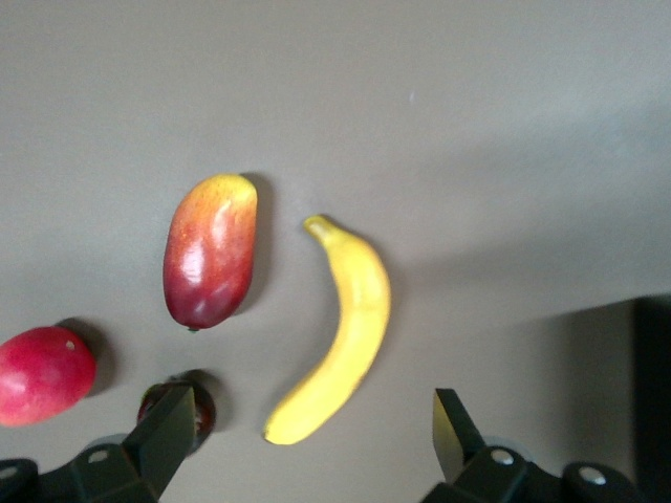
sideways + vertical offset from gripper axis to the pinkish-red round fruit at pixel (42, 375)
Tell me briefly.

Go 21.9 cm left and 4.3 cm down.

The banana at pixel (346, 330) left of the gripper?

No

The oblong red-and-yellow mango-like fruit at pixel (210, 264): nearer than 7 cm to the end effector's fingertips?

No

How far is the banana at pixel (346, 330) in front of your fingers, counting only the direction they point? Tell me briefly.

About 13.7 cm.

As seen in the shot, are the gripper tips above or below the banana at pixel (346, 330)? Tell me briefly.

The gripper tips appear below the banana at pixel (346, 330) in the shot.

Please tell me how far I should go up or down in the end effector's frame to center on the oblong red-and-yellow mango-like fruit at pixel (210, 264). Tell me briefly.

Move the gripper 4.5 cm up.

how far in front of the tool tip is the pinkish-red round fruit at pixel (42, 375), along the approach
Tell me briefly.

Around 14.3 cm to go.

